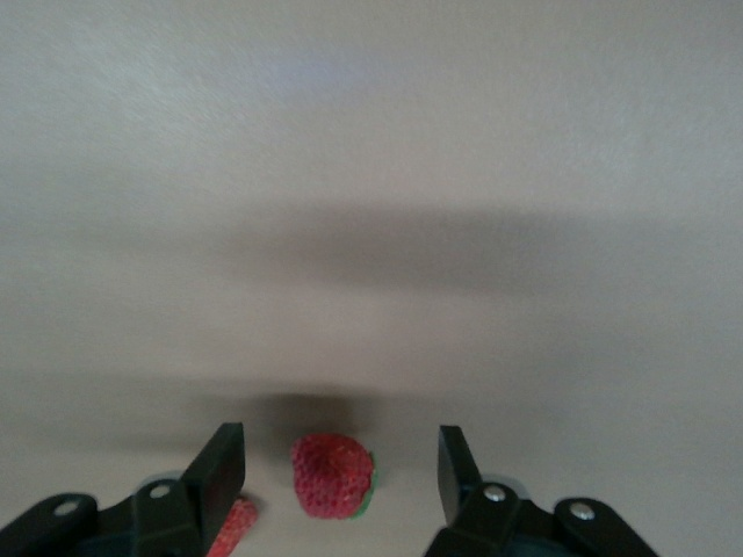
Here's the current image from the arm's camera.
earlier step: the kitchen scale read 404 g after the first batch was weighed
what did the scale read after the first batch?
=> 404 g
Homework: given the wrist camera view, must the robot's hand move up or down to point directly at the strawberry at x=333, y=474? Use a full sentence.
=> To line up on the strawberry at x=333, y=474, the camera view shows the gripper should go down.
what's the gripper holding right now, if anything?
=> nothing, it's open
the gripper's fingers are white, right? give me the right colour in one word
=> black
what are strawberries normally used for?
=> eating, often in desserts
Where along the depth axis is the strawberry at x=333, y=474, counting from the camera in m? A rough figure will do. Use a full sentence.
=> The strawberry at x=333, y=474 is at a depth of 0.17 meters.
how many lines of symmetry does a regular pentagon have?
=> a regular pentagon has five lines of symmetry.
